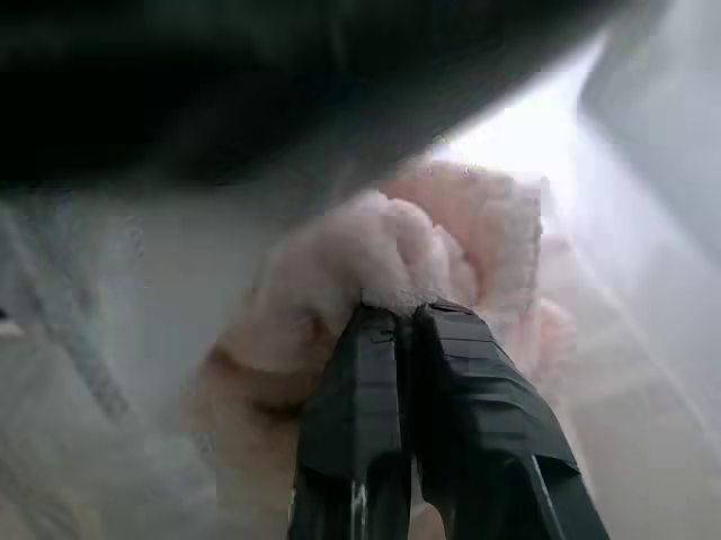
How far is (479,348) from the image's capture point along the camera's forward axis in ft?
0.22

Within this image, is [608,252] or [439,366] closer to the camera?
[439,366]

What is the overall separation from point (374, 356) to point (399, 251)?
2.6 cm

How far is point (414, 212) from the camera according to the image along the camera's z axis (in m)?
0.09

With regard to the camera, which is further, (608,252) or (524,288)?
(608,252)

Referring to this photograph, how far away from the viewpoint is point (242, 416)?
9.7cm

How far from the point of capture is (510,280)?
100 mm

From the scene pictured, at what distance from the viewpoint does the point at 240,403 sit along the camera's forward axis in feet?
0.32

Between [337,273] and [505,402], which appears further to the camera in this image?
[337,273]

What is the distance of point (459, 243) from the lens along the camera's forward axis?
0.350 ft

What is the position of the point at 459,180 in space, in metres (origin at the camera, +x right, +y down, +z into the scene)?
(0.026, -0.023, 0.109)

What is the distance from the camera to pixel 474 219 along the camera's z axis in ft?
0.35

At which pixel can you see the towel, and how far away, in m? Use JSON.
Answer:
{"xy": [394, 253], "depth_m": 0.084}

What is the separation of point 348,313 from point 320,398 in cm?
2.2

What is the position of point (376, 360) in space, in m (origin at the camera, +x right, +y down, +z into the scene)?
(0.003, 0.013, 0.065)

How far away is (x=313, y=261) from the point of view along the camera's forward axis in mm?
85

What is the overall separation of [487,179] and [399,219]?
0.107 feet
